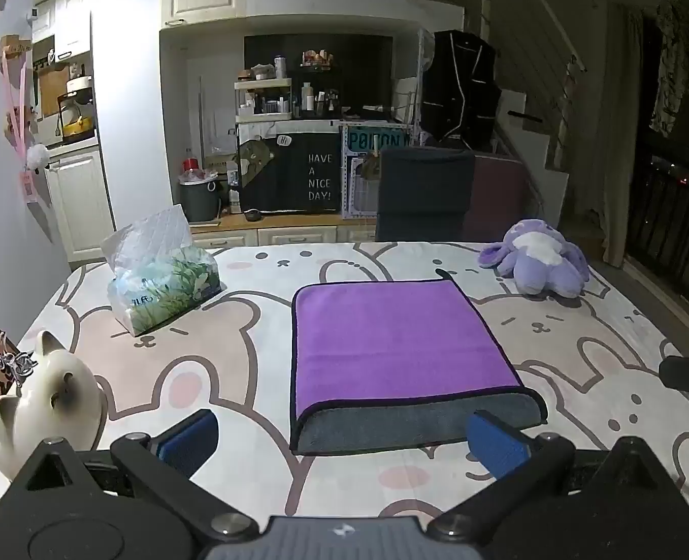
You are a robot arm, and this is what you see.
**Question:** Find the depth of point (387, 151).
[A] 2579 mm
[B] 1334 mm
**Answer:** B

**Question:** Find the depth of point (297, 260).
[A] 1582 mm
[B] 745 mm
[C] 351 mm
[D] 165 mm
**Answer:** B

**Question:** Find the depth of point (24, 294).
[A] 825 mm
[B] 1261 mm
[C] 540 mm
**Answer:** A

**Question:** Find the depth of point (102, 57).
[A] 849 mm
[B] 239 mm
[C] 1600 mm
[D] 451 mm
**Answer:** C

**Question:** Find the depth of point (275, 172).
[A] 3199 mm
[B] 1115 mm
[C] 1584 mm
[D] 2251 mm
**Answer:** D

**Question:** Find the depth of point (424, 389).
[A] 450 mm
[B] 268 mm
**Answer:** A

